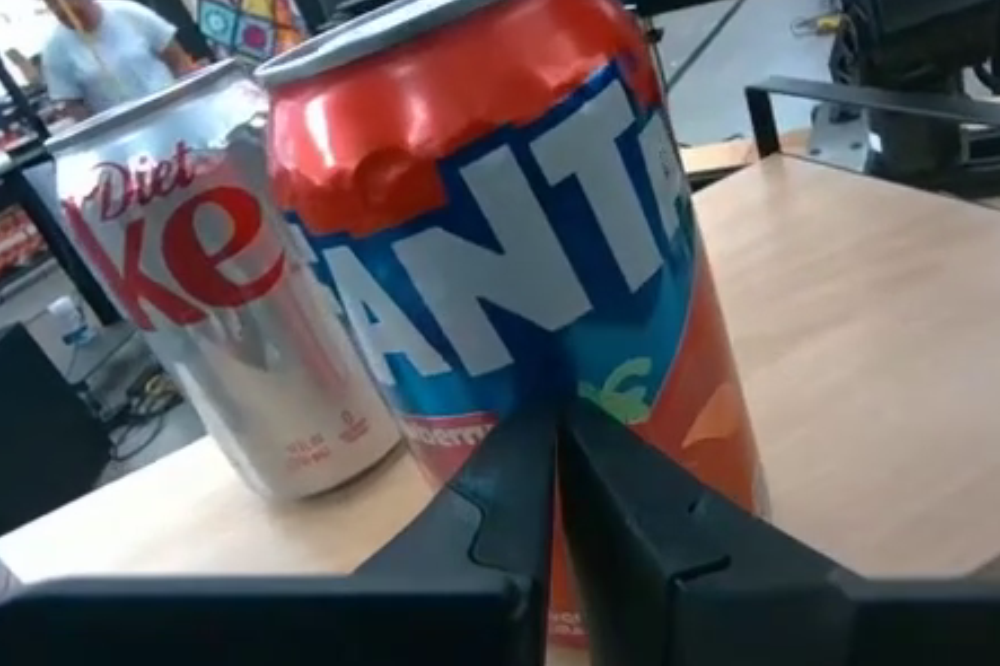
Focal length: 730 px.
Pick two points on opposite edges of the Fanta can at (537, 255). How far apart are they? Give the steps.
Actual size ≈ 5.6 cm
Endpoints: (341, 305), (695, 215)
Apparent size = √((695 - 341)² + (305 - 215)²) = 365 px
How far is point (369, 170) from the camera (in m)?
0.10
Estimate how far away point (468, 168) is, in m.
0.09
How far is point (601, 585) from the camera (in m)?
0.08
